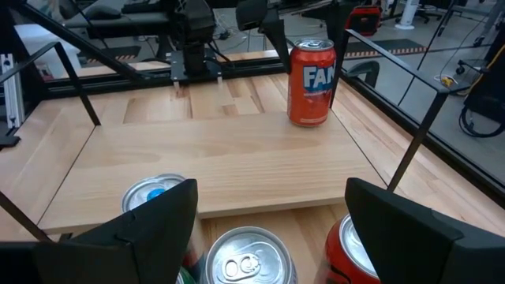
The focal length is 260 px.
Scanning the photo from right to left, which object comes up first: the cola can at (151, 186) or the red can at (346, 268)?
the red can
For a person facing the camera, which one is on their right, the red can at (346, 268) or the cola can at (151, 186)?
the cola can
